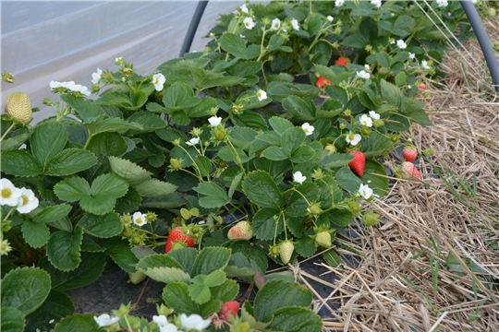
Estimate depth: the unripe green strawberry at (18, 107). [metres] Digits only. 0.835
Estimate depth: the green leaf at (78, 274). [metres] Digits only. 0.820
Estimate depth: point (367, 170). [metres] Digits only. 1.027
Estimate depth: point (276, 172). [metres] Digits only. 0.909
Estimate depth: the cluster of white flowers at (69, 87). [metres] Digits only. 0.922
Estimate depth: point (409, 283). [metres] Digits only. 0.851
